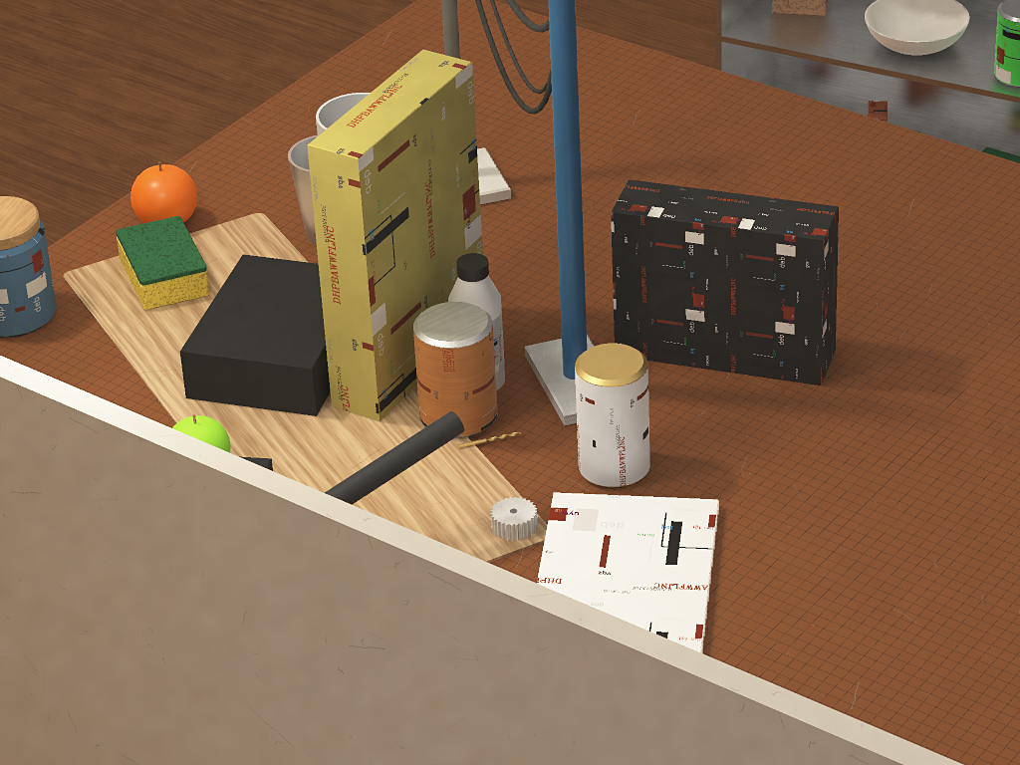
Query: What's the camera depth reading for the box at (261, 340)?
Result: 2.93 m
Query: The book at (635, 559) is how far from the box at (261, 340)?
Result: 0.46 m
Query: Looking at this photo, what's the depth of the book at (635, 559)?
Result: 2.72 m
Query: the depth at the can at (456, 366)?
Result: 2.84 m
Query: does the camera sit more than 10 m from the surface at (220, 110)
Result: No
